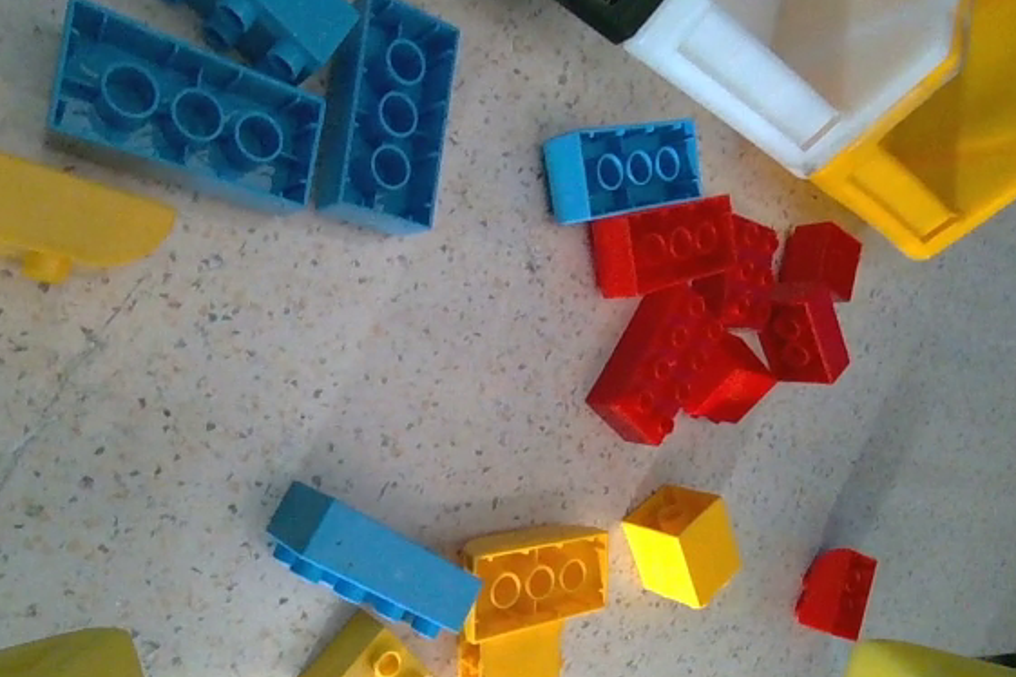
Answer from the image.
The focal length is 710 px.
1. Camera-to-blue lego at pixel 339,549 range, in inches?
8.0 inches
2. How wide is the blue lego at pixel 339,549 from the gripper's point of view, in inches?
0.9 inches
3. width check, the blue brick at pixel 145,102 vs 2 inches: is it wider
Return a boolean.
false
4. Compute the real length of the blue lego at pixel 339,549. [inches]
2.7 inches
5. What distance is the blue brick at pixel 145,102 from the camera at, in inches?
7.0 inches
